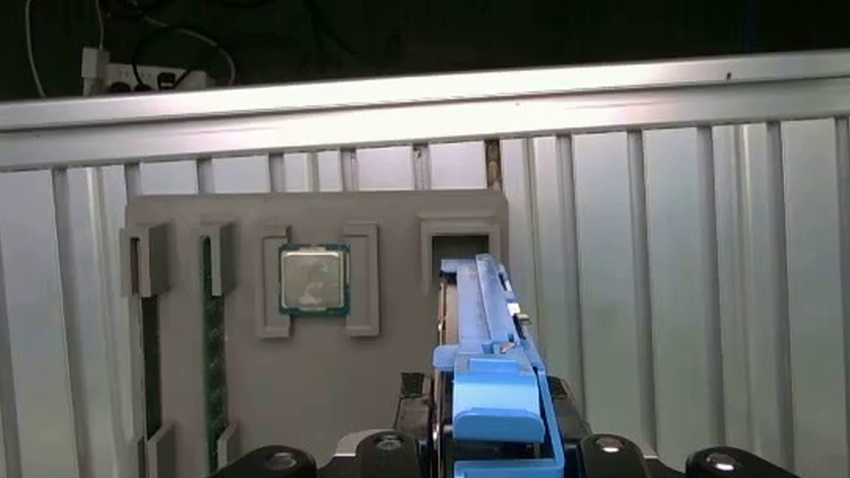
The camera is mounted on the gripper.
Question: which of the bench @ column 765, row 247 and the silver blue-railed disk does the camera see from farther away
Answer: bench

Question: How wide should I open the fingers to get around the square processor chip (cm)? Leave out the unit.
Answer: 3.6

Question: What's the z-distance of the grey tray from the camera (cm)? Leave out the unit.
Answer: 33.7

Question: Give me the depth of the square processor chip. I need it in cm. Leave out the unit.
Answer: 32.5

